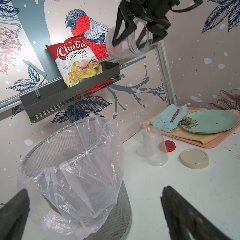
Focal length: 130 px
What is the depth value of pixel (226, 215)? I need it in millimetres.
Approximately 372 mm.

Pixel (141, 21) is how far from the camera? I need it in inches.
The depth is 12.3 in.

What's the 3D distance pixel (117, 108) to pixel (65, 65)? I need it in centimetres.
It's about 37.0 cm.

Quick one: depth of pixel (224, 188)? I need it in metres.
Maybe 0.430 m.

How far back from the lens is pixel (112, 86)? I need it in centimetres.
74.8 cm or so.

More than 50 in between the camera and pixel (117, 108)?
no

